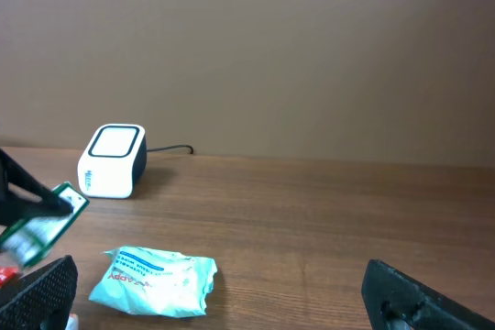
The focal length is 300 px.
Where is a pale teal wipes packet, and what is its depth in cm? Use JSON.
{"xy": [156, 282], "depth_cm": 28.7}
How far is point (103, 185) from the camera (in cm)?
47.0
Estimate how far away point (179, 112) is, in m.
0.607
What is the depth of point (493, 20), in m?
0.480
